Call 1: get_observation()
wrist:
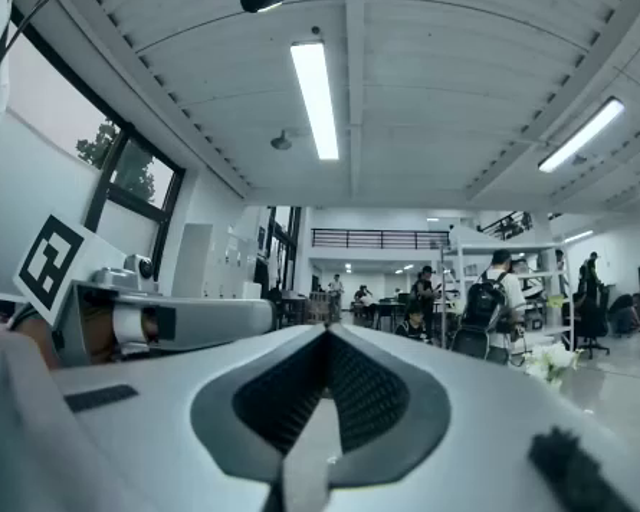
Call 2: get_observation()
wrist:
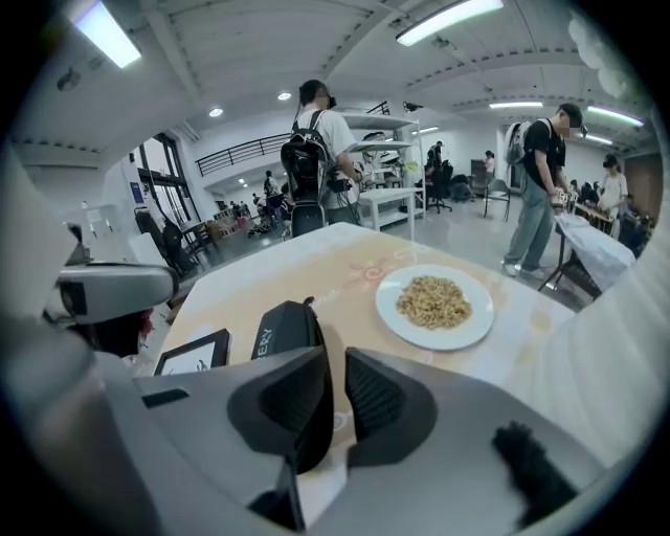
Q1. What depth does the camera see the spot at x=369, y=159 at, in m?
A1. 2.38 metres.

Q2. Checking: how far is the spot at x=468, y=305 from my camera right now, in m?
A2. 0.15 metres.

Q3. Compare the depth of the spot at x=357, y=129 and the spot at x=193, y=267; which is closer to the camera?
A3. The spot at x=357, y=129.

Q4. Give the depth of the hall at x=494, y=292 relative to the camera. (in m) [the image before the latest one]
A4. 1.38 metres.

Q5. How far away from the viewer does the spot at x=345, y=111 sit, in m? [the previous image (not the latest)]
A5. 1.66 metres.

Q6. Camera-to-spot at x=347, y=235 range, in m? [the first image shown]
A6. 4.75 metres.

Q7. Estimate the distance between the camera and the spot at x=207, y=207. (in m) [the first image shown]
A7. 2.57 metres.

